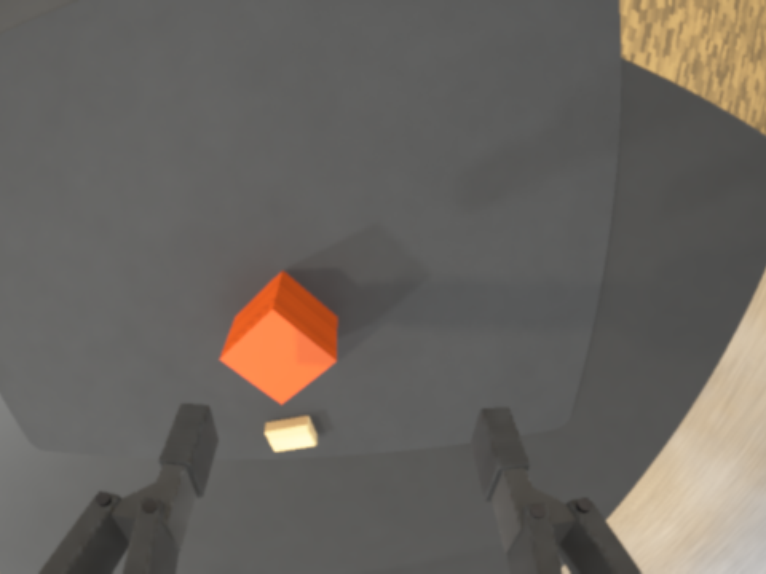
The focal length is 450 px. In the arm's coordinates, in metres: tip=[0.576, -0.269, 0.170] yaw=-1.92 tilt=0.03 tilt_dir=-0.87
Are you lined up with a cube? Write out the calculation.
Cube: at (281, 338)
Spot straight below the gripper: (343, 303)
Gap right in the picture ≈ -0.026 m
Gap up in the picture ≈ 0.004 m
Picture right, in the arm's axes = (cos(yaw), sin(yaw)) = (cos(-1.92), sin(-1.92)) = (-0.342, -0.940)
Picture up, in the arm's axes = (-sin(yaw), cos(yaw)) = (0.940, -0.342)
Move = gap right · picture right + gap up · picture up = -0.026 · (-0.342, -0.940) + 0.004 · (0.940, -0.342) = (0.013, 0.023) m
Goal = tip + move = (0.576, -0.269) + (0.013, 0.023) = (0.589, -0.246) m
Distance to move = √(0.013² + 0.023²) = 0.026 m
Lined up (within 0.02 m)? 0.026 ≥ 0.02, so no
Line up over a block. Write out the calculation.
Block: at (291, 434)
Spot straight below the gripper: (343, 303)
Gap right in the picture ≈ -0.030 m
Gap up in the picture ≈ -0.083 m
Picture right, in the arm's axes = (cos(yaw), sin(yaw)) = (cos(-1.92), sin(-1.92)) = (-0.342, -0.940)
Picture up, in the arm's axes = (-sin(yaw), cos(yaw)) = (0.940, -0.342)
Move = gap right · picture right + gap up · picture up = -0.030 · (-0.342, -0.940) + (-0.083) · (0.940, -0.342) = (-0.068, 0.057) m
Goal = tip + move = (0.576, -0.269) + (-0.068, 0.057) = (0.508, -0.212) m
Distance to move = √((-0.068)² + 0.057²) = 0.089 m
Already lined up (within 0.02 m)? 0.089 ≥ 0.02, so no
